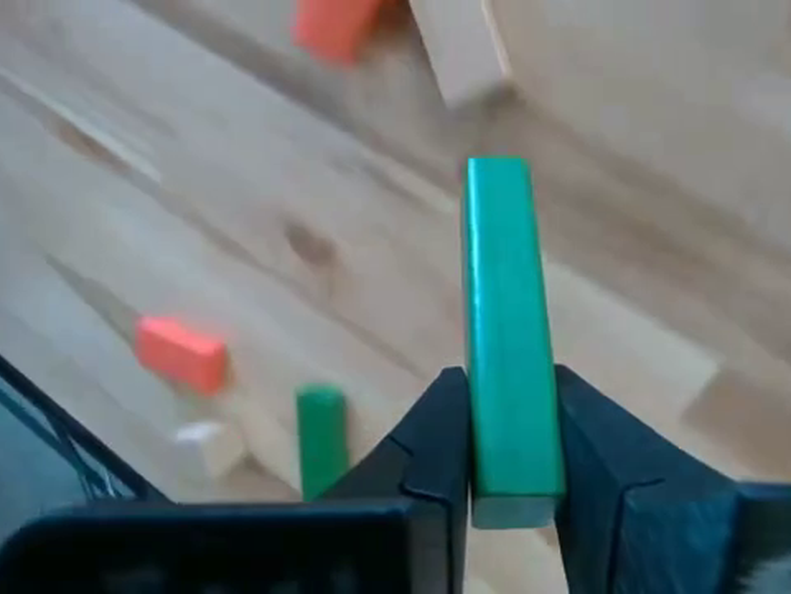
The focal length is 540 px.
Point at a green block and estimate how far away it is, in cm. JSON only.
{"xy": [519, 476], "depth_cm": 8.0}
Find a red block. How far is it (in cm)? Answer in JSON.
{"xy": [183, 353], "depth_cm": 33.5}
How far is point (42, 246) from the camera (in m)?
0.387
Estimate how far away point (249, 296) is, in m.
0.320
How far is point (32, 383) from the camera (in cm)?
43.8
